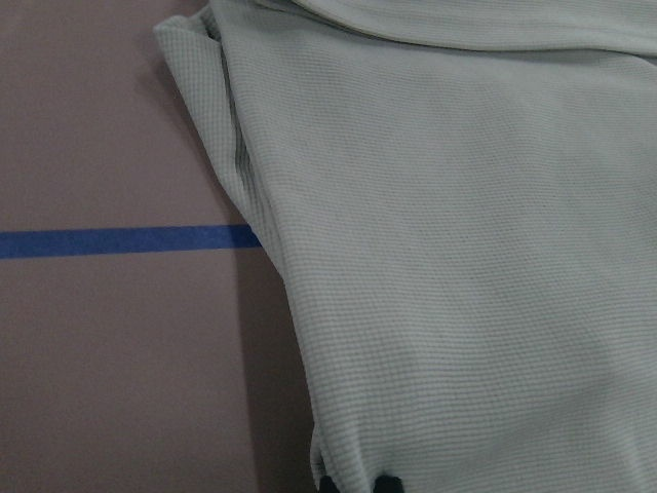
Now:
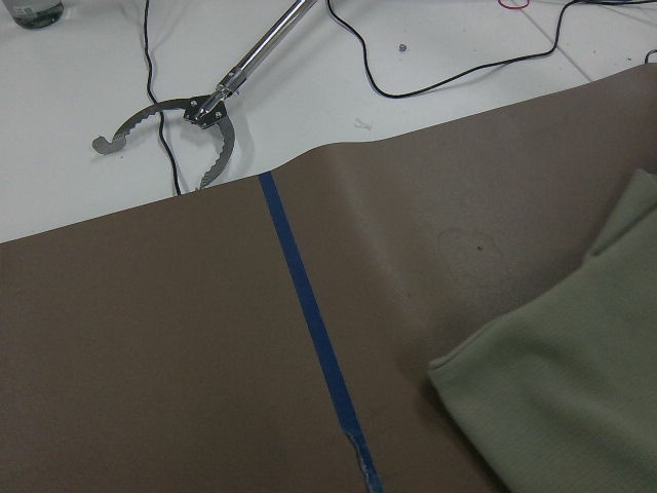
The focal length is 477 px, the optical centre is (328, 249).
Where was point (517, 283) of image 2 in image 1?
out of view
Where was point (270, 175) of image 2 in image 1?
out of view
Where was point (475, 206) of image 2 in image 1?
out of view
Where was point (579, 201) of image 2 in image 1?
out of view
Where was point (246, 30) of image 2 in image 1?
out of view
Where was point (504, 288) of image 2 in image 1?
out of view
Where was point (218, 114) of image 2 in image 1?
out of view
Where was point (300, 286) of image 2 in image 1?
out of view
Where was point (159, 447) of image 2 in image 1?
out of view
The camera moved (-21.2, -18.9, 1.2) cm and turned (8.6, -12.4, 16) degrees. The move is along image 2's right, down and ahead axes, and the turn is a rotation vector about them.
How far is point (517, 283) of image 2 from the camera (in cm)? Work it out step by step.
In image 1: out of view, so can't triangulate
Estimated depth ≈ 30.6 cm
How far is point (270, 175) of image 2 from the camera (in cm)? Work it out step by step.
In image 1: out of view, so can't triangulate
Estimated depth ≈ 36.2 cm
